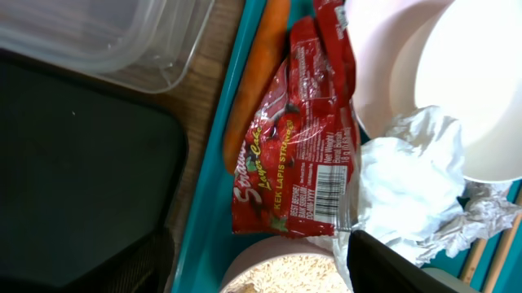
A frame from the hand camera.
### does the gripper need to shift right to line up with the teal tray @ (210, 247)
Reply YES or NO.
NO

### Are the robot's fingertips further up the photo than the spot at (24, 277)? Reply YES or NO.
YES

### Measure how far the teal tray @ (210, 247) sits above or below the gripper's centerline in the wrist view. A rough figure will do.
down by 0.08 m

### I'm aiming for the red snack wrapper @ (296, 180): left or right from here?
right

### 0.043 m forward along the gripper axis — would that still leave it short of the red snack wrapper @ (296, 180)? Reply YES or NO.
YES

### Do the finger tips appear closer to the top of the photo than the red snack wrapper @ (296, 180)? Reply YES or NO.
NO

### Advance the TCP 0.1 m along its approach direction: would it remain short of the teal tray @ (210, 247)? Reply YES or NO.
NO

